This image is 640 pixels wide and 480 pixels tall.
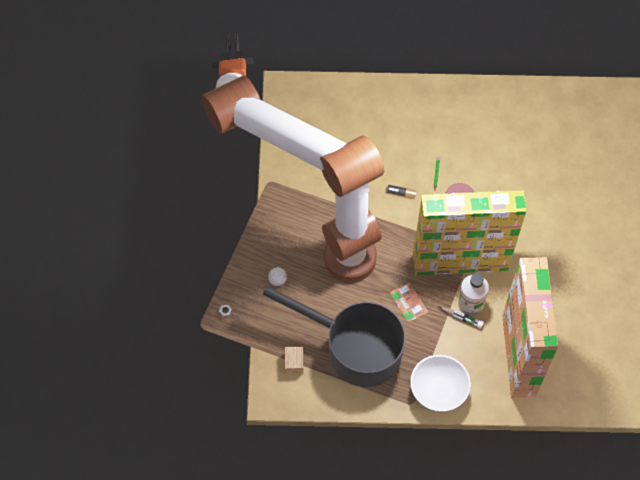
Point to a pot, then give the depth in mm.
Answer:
(358, 339), 2893 mm

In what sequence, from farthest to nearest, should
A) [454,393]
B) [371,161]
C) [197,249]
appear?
1. [197,249]
2. [454,393]
3. [371,161]

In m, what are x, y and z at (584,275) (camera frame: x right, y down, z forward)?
(0.621, 0.083, 2.974)

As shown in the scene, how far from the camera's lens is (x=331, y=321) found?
2814 millimetres

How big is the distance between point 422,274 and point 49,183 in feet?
4.685

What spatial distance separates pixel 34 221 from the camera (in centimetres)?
382.2

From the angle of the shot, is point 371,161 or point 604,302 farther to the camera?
point 604,302

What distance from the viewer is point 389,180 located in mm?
3091

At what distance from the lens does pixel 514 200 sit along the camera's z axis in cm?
272.9

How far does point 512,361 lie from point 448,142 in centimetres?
62.3

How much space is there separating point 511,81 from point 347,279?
2.325 ft

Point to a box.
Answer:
(529, 327)

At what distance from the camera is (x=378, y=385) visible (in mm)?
2846

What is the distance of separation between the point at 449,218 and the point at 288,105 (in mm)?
653

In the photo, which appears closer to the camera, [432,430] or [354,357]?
[354,357]

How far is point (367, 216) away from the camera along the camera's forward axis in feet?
9.151

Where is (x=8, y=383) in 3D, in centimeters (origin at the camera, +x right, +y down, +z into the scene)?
(-88.1, 40.6, 358.3)

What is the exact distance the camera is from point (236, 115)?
2723mm

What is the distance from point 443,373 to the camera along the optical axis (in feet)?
9.358
